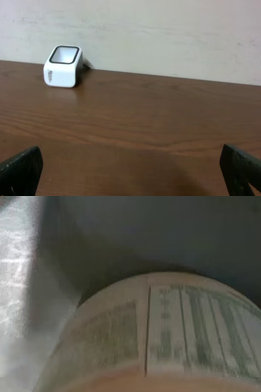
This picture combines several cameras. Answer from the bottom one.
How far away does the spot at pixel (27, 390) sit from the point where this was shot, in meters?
The camera is 0.133 m from the spot at pixel (27, 390).

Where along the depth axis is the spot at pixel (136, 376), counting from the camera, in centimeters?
Maybe 6.7 cm.

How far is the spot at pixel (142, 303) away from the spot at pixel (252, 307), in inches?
approx 1.3 in

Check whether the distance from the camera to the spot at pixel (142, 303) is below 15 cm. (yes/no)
yes

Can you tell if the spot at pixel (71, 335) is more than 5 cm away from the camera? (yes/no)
yes

